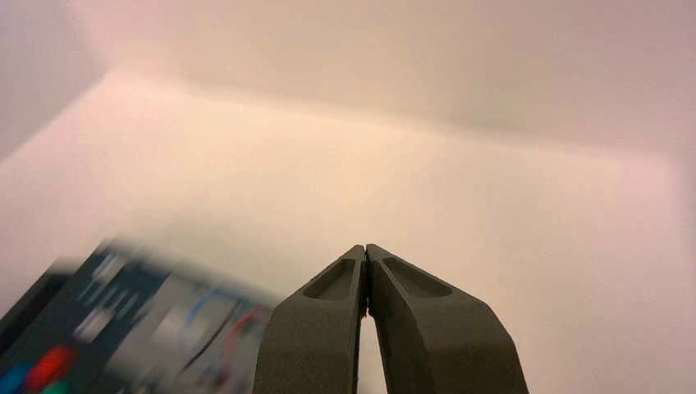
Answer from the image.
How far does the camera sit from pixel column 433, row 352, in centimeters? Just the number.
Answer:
7.0
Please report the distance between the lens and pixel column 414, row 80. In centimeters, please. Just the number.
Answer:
58.2
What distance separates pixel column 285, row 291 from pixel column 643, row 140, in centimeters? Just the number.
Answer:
58.3
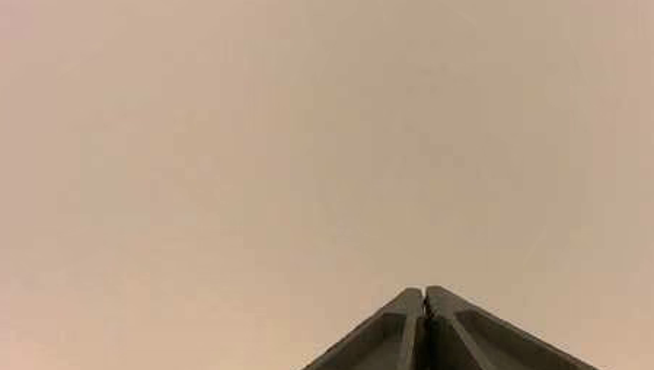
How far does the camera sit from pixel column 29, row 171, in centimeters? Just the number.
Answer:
62.1
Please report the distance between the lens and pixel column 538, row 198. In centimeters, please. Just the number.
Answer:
56.6
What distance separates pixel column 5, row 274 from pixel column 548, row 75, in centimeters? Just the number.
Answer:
56.4
